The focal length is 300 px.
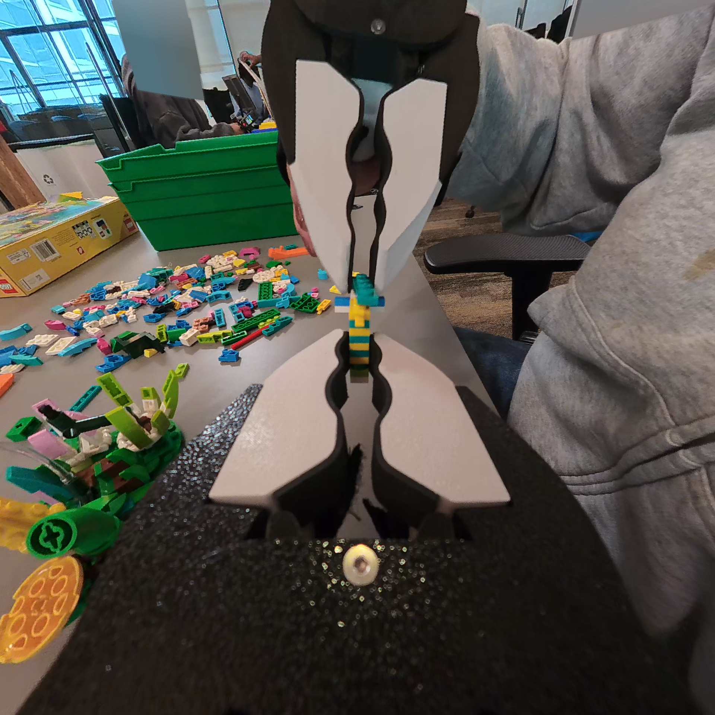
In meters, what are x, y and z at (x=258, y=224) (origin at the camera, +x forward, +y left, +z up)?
(0.483, 0.160, 0.214)

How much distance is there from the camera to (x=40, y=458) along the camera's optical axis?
142mm

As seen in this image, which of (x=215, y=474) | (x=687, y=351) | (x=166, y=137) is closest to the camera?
(x=215, y=474)

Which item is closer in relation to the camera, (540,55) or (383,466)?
(383,466)

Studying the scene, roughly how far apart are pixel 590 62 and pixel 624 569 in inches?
13.60

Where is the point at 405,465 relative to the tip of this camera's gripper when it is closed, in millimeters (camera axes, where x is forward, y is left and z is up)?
(-73, -11, -35)

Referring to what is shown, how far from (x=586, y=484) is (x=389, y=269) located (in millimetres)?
203

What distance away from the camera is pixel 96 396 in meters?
0.246

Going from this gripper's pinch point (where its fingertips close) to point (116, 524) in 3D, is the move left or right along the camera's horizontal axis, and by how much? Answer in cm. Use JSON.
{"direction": "left", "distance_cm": 10.9}

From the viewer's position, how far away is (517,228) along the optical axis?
12.81 inches

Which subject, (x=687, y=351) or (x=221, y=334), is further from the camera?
(x=221, y=334)

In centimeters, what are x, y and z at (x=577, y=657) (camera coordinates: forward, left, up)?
(4.1, -3.0, -4.1)

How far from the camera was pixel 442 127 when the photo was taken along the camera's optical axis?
12.8cm

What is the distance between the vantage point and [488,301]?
159.2cm

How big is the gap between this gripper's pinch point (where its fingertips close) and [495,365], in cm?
30.3

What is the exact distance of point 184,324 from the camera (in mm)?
309

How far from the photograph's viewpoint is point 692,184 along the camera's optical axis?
0.140 meters

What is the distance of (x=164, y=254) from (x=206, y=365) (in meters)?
0.333

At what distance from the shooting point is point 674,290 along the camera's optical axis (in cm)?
13.0

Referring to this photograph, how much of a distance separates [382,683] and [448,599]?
0.54 inches

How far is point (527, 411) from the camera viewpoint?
276 millimetres

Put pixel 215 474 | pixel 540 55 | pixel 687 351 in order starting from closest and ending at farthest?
pixel 215 474
pixel 687 351
pixel 540 55

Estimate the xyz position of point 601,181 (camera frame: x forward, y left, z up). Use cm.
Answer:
(24.0, -19.6, 14.1)

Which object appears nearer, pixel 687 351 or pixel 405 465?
pixel 405 465

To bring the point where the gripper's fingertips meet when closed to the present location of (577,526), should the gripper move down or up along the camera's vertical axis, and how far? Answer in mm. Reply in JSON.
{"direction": "down", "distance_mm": 43}

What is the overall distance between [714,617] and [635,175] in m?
0.269

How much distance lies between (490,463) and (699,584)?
140 millimetres
